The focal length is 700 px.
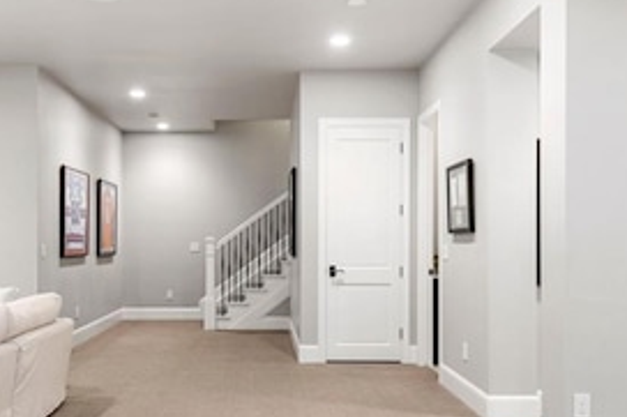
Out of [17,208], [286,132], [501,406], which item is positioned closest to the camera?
[501,406]

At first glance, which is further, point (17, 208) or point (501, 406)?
point (17, 208)

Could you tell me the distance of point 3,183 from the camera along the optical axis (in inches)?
256

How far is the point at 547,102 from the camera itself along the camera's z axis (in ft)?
12.4

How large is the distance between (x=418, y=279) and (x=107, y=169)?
16.1ft

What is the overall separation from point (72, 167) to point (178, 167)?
3005 millimetres

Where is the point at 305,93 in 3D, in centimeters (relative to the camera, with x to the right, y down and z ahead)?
(-10, -112, 697)

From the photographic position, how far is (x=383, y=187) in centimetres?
687

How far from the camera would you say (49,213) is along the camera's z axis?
22.6ft

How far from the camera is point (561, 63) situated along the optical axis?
3.59m

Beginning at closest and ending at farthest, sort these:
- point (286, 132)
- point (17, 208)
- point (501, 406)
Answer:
point (501, 406) < point (17, 208) < point (286, 132)

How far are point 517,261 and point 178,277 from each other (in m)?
6.82

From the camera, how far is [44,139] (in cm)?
676

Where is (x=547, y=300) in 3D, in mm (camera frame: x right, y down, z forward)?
(1196, 484, 3740)

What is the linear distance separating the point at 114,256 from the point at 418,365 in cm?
504

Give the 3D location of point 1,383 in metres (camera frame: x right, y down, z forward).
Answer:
(-1.70, 0.95, 3.64)

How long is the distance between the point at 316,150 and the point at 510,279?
2668 mm

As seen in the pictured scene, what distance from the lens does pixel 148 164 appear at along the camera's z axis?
1067 cm

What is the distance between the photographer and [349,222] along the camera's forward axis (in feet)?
22.4

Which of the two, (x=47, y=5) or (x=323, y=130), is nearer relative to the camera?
(x=47, y=5)

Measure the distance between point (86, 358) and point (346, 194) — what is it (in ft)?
10.2

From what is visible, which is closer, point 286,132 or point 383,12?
point 383,12

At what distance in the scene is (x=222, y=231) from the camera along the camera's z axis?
34.9 ft
